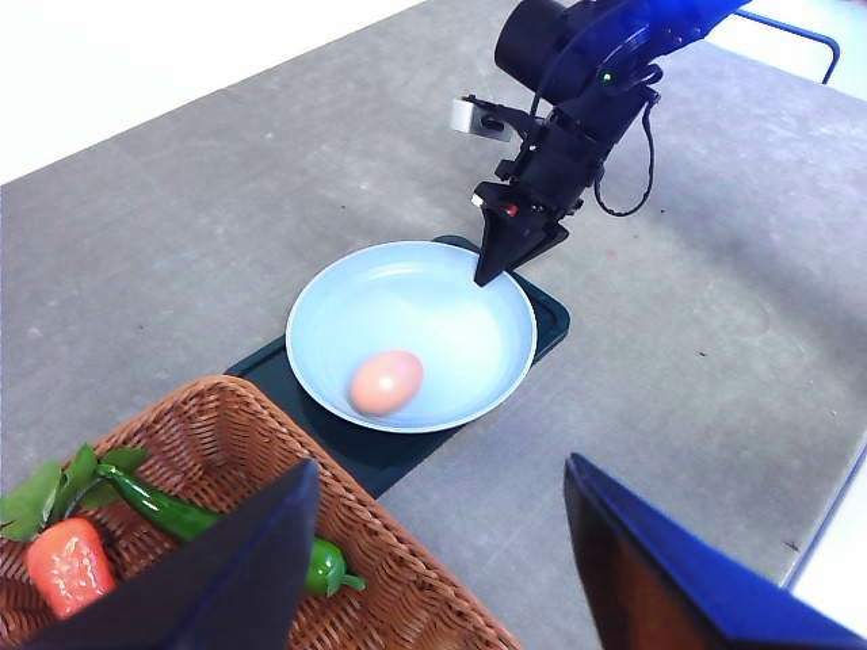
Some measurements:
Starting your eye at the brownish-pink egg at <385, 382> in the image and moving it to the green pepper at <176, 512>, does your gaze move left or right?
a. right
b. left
b
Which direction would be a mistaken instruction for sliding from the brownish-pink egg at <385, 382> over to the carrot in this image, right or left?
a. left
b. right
b
